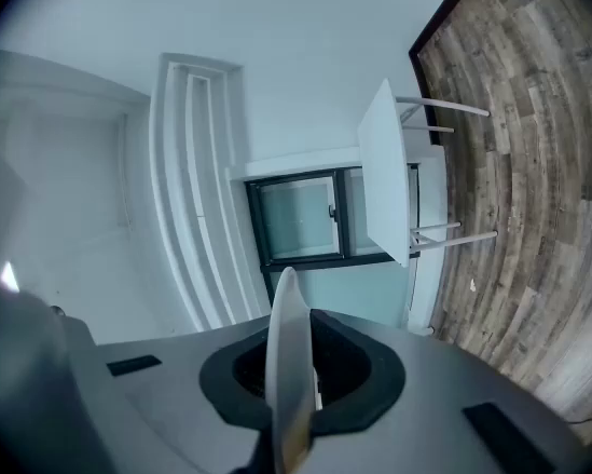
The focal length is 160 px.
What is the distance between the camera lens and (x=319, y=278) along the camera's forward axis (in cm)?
171.2

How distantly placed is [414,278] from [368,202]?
1171 millimetres

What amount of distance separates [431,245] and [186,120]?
183.9cm

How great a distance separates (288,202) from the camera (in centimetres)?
154.7

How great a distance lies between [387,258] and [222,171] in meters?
1.708

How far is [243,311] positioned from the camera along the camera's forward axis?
156.8cm

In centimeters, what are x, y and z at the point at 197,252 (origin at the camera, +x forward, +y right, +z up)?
(110.6, -71.8, -11.2)

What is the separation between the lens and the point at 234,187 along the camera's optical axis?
4.266ft

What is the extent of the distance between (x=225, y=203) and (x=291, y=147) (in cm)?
68.9

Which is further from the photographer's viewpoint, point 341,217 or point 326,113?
point 341,217

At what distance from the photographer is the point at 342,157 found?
41.91 inches

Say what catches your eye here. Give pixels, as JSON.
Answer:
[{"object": "plate", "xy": [286, 350]}]

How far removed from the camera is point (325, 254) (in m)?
1.634

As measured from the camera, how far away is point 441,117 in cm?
81.5

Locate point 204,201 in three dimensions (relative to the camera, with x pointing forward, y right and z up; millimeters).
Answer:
(1230, -749, 286)

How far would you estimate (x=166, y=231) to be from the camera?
86.7cm

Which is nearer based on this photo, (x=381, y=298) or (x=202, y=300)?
(x=202, y=300)

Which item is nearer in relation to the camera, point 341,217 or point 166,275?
point 166,275
